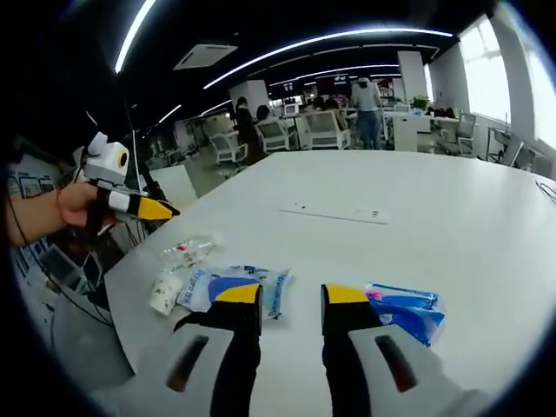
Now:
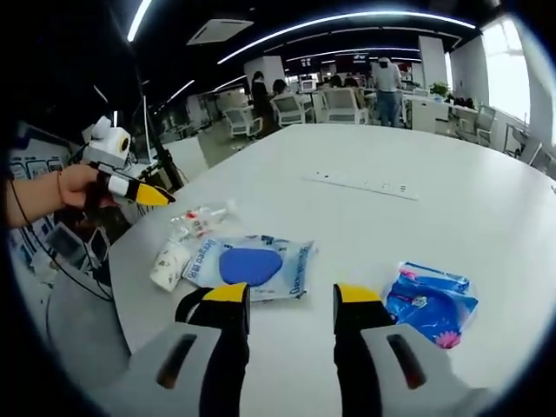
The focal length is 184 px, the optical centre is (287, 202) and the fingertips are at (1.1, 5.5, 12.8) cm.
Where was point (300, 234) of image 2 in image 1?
[278, 263]
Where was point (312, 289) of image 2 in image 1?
[289, 310]
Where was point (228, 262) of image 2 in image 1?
[215, 290]
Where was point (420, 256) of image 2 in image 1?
[387, 276]
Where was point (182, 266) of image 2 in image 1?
[176, 293]
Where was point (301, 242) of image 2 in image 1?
[279, 271]
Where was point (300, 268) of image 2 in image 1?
[277, 294]
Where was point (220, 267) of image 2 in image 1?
[209, 294]
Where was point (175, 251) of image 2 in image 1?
[169, 280]
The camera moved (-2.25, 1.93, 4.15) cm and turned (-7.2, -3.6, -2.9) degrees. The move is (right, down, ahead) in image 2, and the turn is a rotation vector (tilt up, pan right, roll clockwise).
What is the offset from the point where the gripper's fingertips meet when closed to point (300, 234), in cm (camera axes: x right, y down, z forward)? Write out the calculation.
In image 1: (278, 263)
Lens distortion: small
Without the rotation = (278, 263) rotated by (7.2, 3.6, 2.9) degrees = (287, 238)
Parallax in x = 287 − 300 = -13 px
Pixels from centre = 287 − 287 = 0 px
Depth = (focal length × move right − pixels from centre × move ahead) ÷ parallax = (184 × (-2.25) − 0 × 4.15) ÷ (-13) = (-414 − 0) ÷ (-13) = -414 ÷ (-13) = 31.8 cm
Right of the camera = (x − centre x) × depth ÷ focal length = (300 − 287) × 31.8 ÷ 184 = 2.2 cm
Down from the camera = (y − centre y) × depth ÷ focal length = (234 − 202) × 31.8 ÷ 184 = 5.5 cm
Offset = (right, down, depth) − fingertips = (2.2, 5.5, 31.8) − (1.1, 5.5, 12.8) = (1.1, 0.0, 19.0) cm
Between the fingers? no
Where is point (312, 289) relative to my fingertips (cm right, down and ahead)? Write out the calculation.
In image 1: (289, 310)
Lens distortion: too large to triangulate
Estimated depth ≈ 22.8 cm
Right of the camera ≈ 3.4 cm
Down from the camera ≈ 11.7 cm
Offset = (right, down, depth) − fingertips = (3.4, 11.7, 22.8) − (1.1, 5.5, 12.8) = (2.3, 6.2, 10.0) cm
Between the fingers? no
